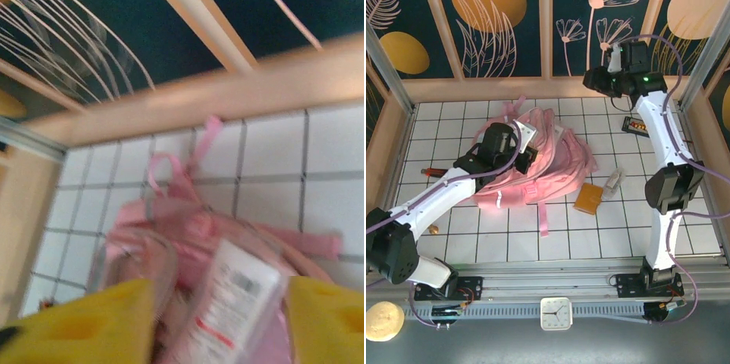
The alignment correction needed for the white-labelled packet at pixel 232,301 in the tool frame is 0.018 m right and 0.186 m down.
